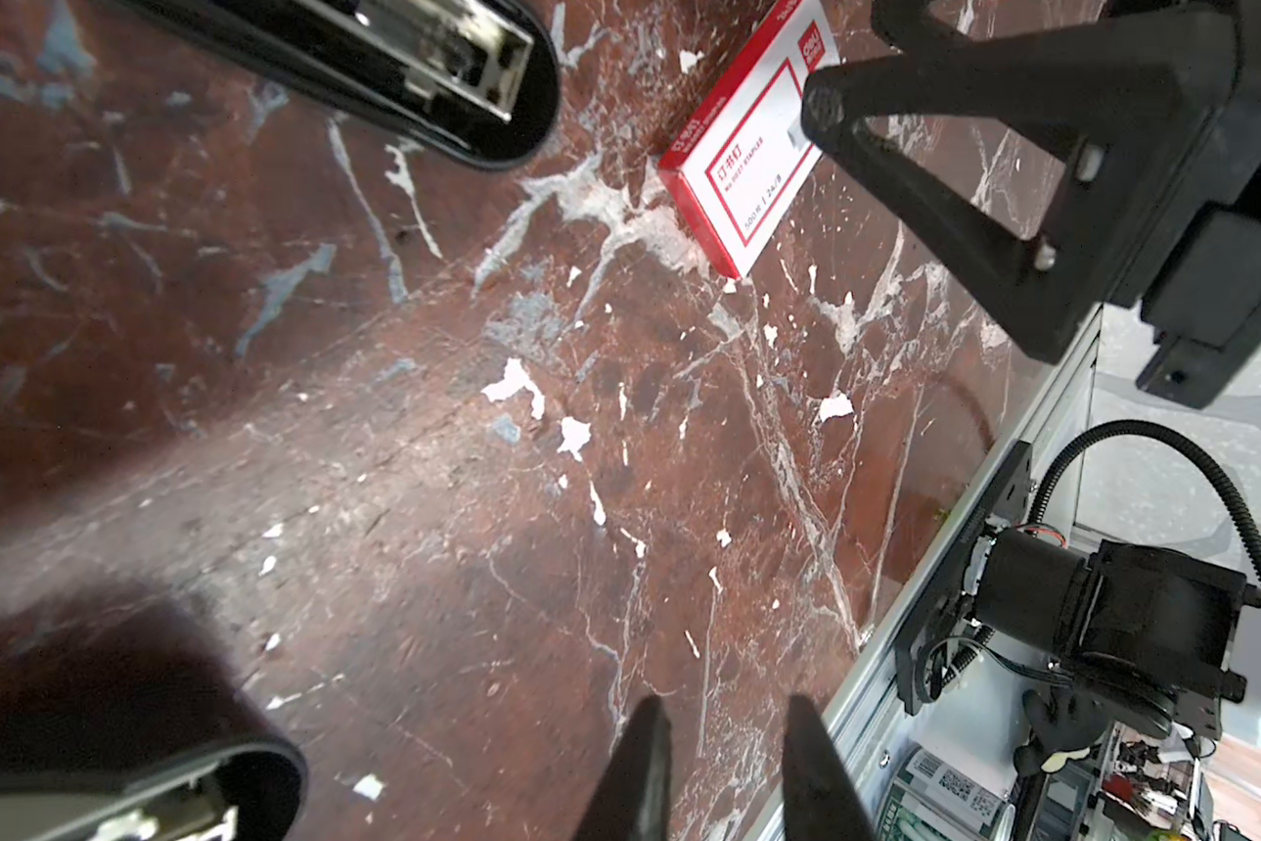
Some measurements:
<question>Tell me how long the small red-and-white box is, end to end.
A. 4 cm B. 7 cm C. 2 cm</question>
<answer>B.</answer>
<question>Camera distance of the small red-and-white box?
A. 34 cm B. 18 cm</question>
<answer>B.</answer>
